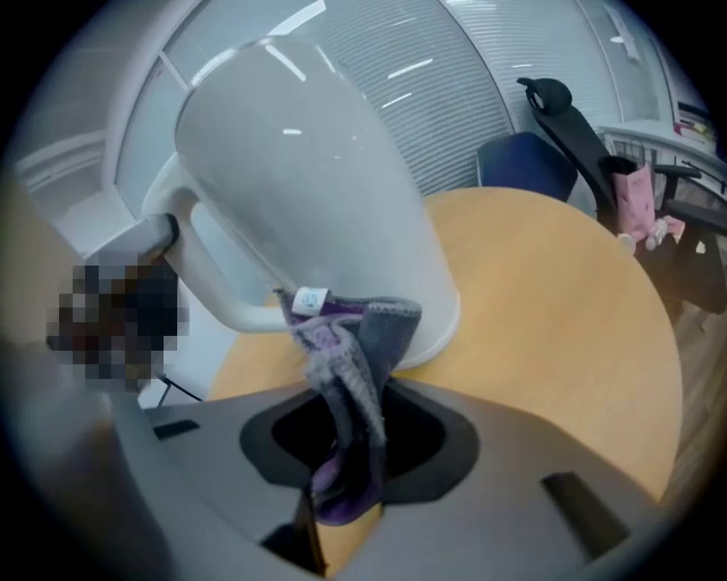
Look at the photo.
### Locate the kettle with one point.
308,192

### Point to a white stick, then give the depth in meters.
The camera can't see the white stick from here.

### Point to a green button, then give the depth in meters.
I don't see a green button.

